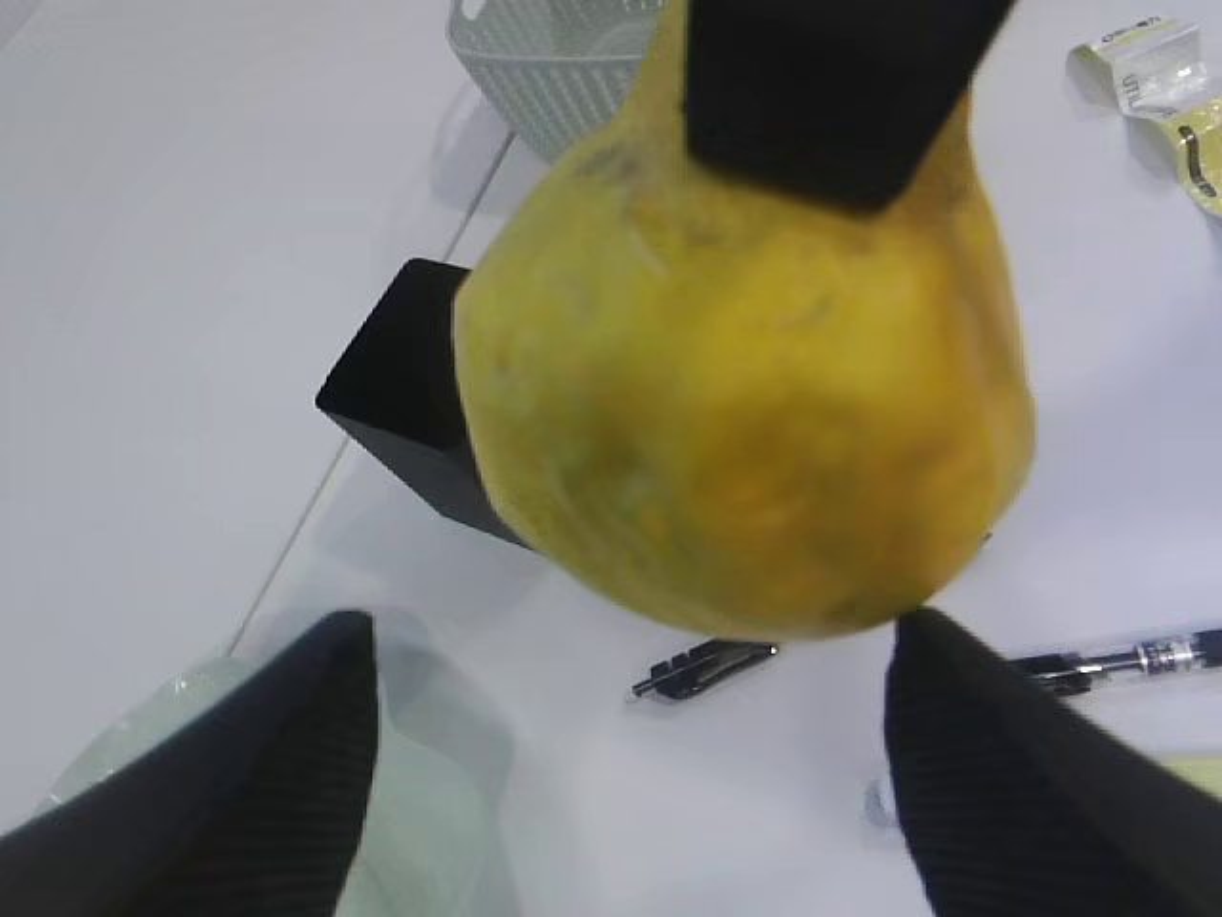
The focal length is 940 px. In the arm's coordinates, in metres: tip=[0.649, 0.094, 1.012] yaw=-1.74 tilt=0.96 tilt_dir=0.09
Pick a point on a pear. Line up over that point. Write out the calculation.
Pear: at (747, 384)
Where the gripper would land: (862, 884)
Offset right in the picture ≈ 0.026 m (as if seen from straight overhead; perspective puts the point's pixel left of the landing spot)
Offset up in the picture ≈ 0.010 m
Picture right, in the arm's axes = (cos(yaw), sin(yaw)) = (cos(-1.74), sin(-1.74)) = (-0.168, -0.986)
Picture up, in the arm's axes = (-sin(yaw), cos(yaw)) = (0.986, -0.168)
Move = offset right × picture right + offset up × picture up = 0.026 × (-0.168, -0.986) + 0.010 × (0.986, -0.168) = (0.005, -0.027) m
Target = tip + move = (0.649, 0.094) + (0.005, -0.027) = (0.654, 0.067) m
Length of the move = √(0.005² + (-0.027)²) = 0.027 m
Lined up already (within 0.02 m)? 0.027 ≥ 0.02, so no
